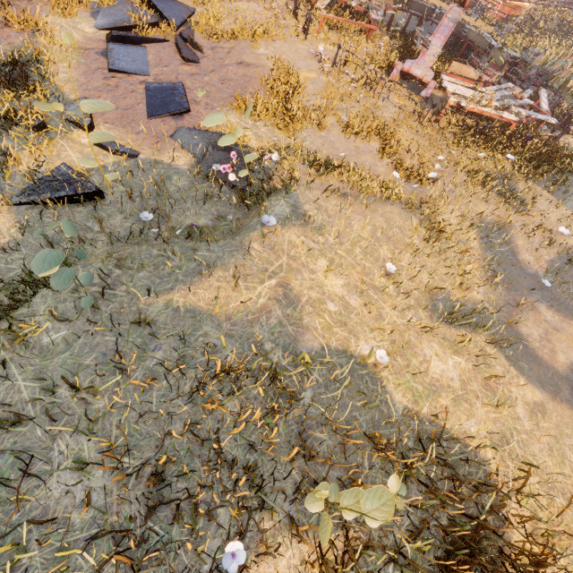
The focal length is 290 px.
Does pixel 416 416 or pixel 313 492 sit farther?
pixel 416 416

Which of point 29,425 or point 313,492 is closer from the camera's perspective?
point 313,492

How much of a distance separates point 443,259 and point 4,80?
10.7 metres

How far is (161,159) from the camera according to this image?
659cm

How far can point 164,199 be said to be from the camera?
19.8ft

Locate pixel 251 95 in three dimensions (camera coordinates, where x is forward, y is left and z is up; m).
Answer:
(8.94, 1.10, 5.96)

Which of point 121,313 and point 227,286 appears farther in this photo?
point 227,286

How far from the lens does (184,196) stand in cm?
623

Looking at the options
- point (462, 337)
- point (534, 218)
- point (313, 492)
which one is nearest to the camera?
point (313, 492)

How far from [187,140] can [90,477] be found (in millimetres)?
6903

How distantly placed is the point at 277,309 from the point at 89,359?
2.39m

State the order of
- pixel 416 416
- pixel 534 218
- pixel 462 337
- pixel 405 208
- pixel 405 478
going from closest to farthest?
pixel 405 478 → pixel 416 416 → pixel 462 337 → pixel 405 208 → pixel 534 218

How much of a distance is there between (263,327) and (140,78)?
8271 millimetres

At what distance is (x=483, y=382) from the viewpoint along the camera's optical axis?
15.7 feet

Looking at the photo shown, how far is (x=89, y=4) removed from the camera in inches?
354

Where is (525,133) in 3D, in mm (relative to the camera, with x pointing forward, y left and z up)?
(11836, -9857, 6306)

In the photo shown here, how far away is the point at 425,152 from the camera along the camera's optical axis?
30.6 ft

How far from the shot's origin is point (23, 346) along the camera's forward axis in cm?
318

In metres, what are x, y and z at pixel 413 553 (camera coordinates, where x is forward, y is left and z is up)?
(3.22, -1.42, -3.00)

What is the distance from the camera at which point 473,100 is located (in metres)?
10.4

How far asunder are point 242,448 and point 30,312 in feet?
9.64

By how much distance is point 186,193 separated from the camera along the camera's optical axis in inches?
247

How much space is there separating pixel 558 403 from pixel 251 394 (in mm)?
5536
